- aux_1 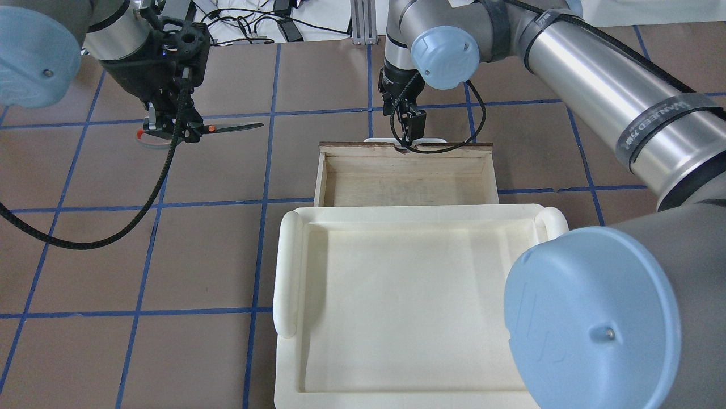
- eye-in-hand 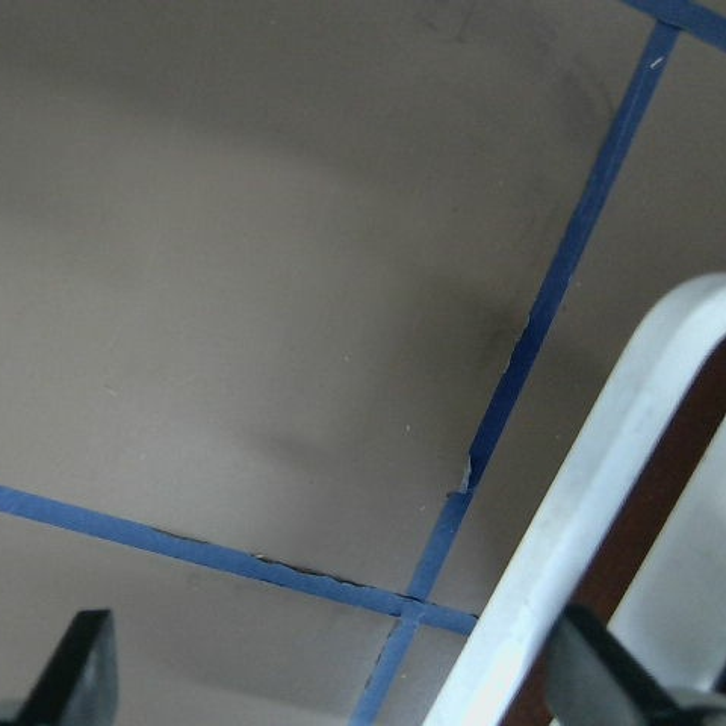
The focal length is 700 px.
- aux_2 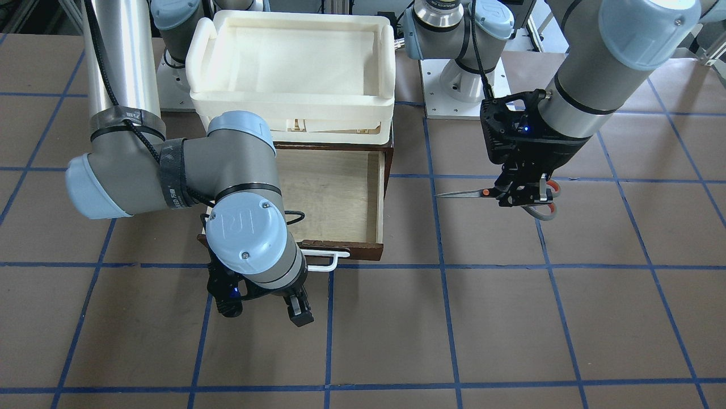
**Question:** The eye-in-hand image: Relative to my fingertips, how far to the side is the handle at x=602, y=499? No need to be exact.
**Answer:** 59 mm to the right

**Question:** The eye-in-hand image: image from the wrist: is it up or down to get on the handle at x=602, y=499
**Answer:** up

